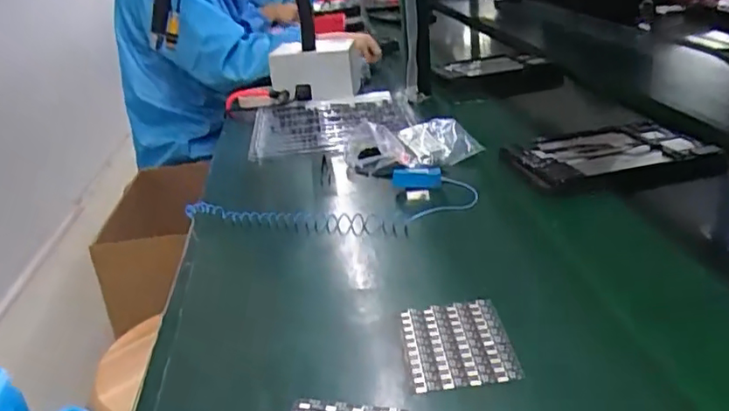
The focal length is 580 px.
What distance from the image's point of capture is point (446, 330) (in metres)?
0.471

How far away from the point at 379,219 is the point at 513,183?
192 millimetres

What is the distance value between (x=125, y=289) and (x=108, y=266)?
0.166 ft

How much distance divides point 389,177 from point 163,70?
0.798 meters

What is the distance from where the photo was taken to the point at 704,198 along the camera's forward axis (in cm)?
69.2

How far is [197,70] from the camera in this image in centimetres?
127.2

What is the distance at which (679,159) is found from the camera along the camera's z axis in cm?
73.5

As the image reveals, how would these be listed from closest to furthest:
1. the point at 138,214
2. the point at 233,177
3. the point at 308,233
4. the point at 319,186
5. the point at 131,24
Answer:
1. the point at 308,233
2. the point at 319,186
3. the point at 233,177
4. the point at 131,24
5. the point at 138,214

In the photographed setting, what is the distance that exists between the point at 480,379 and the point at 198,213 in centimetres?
41.7

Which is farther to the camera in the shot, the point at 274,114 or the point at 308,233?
the point at 274,114

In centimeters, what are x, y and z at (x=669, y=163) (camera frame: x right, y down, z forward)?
(37.9, -5.3, 72.6)

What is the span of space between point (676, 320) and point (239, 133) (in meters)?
0.787

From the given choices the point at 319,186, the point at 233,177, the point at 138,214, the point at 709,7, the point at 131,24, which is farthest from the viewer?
the point at 709,7

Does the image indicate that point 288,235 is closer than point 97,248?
Yes

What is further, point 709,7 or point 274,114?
point 709,7

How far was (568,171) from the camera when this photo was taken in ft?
2.319

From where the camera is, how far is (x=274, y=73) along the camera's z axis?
3.714ft

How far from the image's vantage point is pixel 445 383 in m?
0.418

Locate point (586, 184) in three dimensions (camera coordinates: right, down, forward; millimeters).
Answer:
(262, -24, 689)

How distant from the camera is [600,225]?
68.0cm

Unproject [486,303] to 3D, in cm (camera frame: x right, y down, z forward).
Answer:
(10.2, 8.2, 48.9)

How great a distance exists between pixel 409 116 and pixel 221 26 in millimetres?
546

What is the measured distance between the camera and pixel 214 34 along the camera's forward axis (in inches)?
47.52
